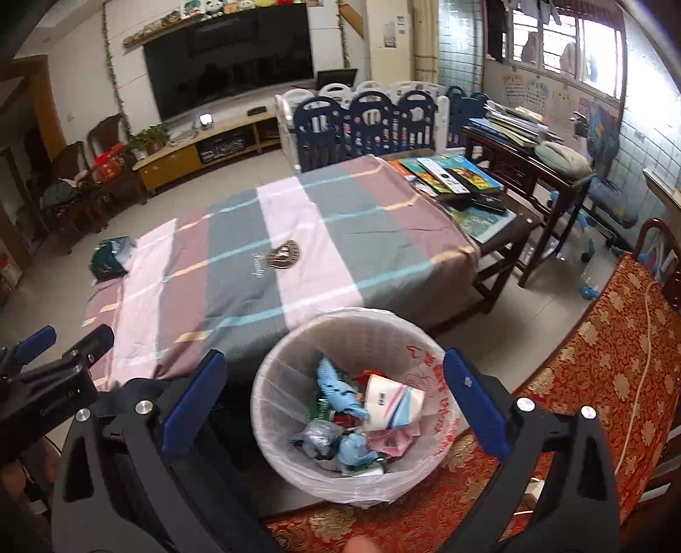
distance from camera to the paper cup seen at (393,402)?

35.5 cm

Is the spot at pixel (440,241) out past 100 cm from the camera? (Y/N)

N

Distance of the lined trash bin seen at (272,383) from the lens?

35.6 cm

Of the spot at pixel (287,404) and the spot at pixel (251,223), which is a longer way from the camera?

The spot at pixel (251,223)

